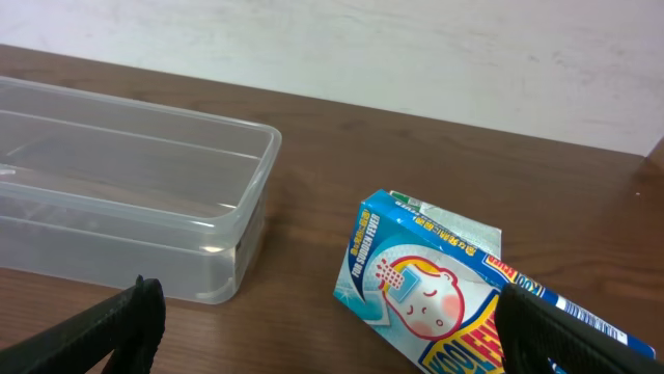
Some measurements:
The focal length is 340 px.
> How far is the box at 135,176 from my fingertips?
approximately 30.4cm
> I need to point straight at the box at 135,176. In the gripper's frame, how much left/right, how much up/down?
19.1cm to the left, then 5.6cm down
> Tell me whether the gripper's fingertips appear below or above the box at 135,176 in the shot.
below
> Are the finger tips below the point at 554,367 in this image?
no
